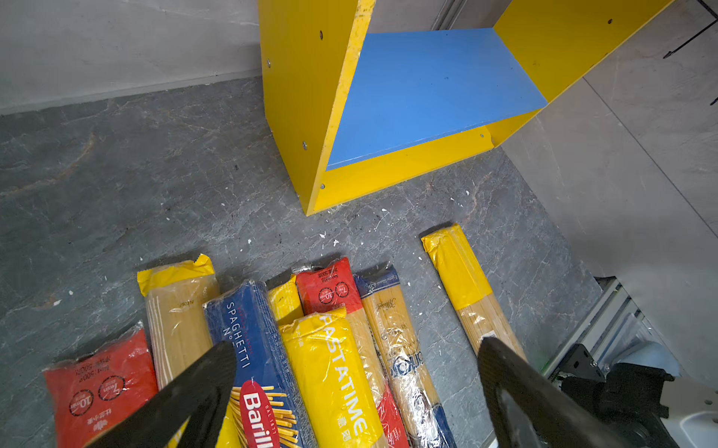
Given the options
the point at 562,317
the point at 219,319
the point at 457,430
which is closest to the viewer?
the point at 219,319

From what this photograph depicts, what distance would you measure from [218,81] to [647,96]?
783 mm

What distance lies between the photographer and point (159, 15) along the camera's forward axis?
373 millimetres

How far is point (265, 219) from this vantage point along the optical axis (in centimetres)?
40.0

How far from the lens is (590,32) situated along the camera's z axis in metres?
0.420

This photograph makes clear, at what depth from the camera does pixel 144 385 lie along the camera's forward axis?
27.2 centimetres

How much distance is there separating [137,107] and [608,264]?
3.264 ft

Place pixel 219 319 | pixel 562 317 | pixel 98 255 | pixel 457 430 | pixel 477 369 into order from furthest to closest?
pixel 562 317 > pixel 477 369 > pixel 457 430 > pixel 98 255 > pixel 219 319

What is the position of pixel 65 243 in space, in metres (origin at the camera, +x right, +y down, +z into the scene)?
(-0.371, 0.037, 0.317)

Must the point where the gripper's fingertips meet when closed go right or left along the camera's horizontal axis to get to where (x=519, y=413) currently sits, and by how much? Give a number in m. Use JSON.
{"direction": "right", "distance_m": 0.052}

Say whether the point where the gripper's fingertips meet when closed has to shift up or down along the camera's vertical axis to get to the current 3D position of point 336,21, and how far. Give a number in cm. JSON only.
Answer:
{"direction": "up", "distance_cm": 17.1}

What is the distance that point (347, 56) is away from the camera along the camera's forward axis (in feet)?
0.566

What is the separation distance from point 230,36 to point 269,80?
170mm

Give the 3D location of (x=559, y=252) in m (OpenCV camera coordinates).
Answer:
(0.448, 0.086, 0.561)

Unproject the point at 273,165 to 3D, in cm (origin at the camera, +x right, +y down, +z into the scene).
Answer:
(-14.8, -7.5, 43.8)

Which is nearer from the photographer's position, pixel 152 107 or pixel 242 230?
pixel 242 230

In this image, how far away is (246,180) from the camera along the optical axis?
41.5 cm

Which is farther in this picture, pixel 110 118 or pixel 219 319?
pixel 110 118

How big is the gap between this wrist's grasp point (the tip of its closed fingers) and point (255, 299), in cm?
24.3

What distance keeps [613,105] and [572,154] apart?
109mm

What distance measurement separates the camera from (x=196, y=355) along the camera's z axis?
28.6cm

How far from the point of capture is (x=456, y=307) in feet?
1.402

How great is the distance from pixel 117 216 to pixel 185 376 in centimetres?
39.2

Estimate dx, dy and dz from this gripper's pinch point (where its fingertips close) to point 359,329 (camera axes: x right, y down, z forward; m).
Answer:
(0.001, 0.102, 0.256)

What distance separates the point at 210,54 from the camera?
454mm

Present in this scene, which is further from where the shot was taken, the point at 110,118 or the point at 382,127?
the point at 110,118

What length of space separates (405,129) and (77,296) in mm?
457
